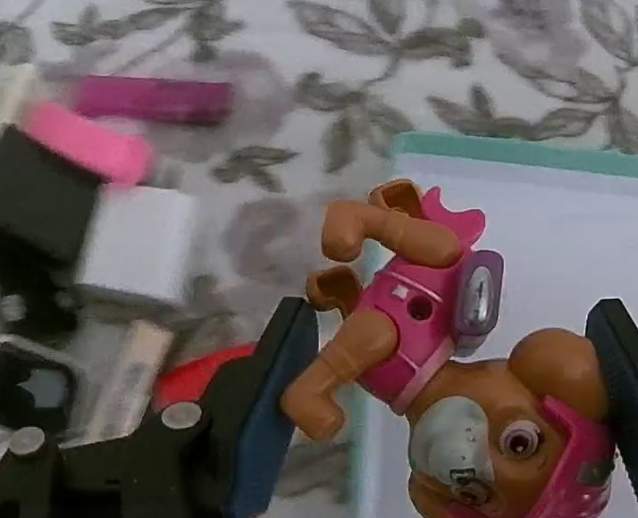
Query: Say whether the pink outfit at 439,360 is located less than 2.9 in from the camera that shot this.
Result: No
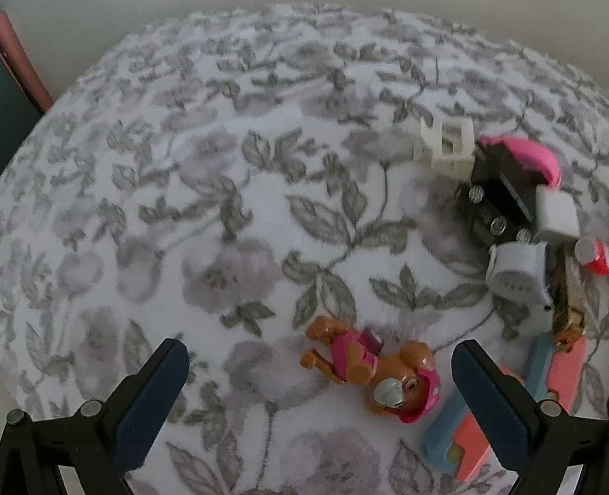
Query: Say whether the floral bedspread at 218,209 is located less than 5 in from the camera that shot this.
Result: No
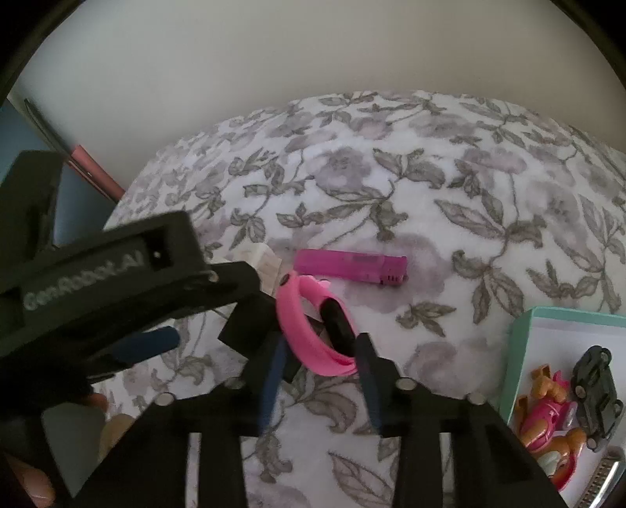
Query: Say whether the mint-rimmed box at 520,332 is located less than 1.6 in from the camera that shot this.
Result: No
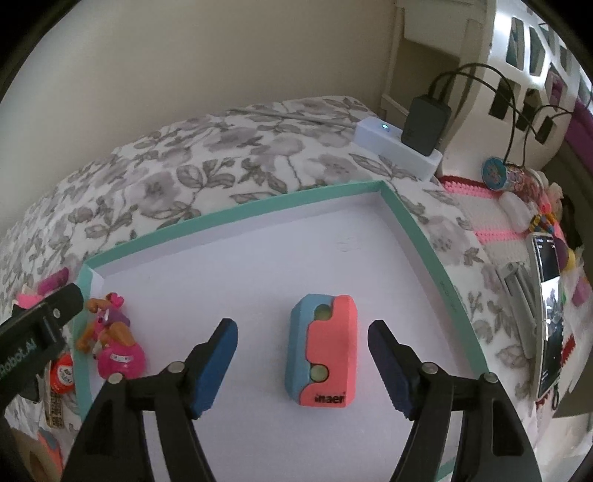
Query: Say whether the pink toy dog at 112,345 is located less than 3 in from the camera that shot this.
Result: No
